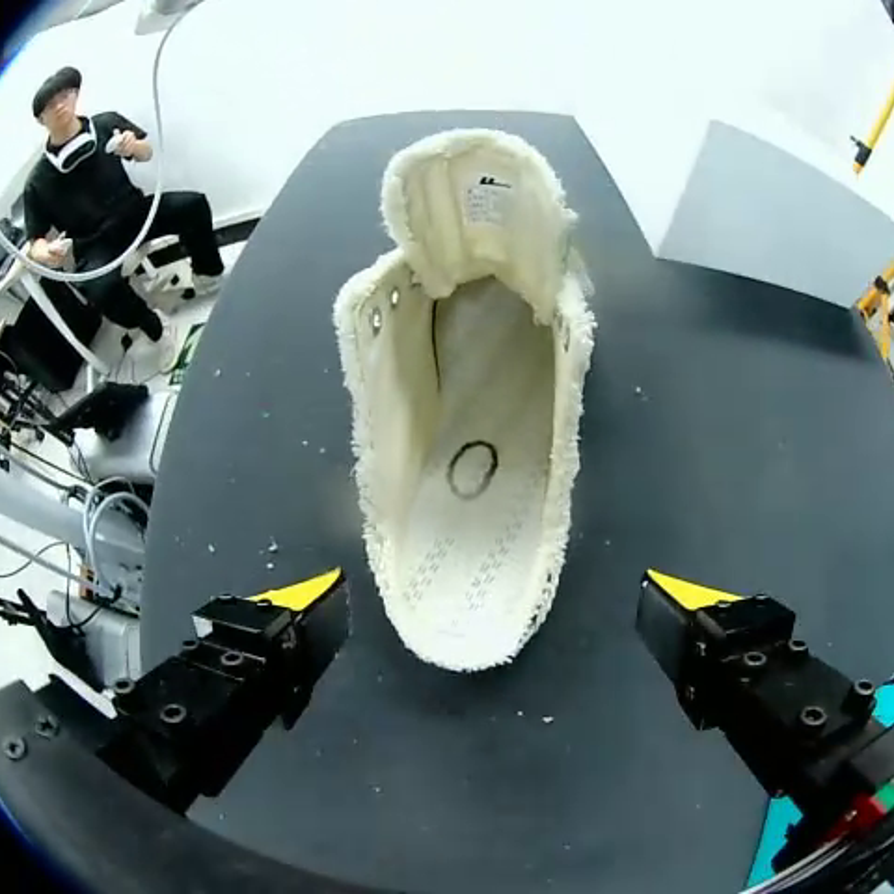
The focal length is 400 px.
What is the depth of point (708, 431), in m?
0.22
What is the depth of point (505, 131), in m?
0.39
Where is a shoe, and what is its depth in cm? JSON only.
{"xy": [466, 429], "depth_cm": 20.1}
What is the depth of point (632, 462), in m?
0.21
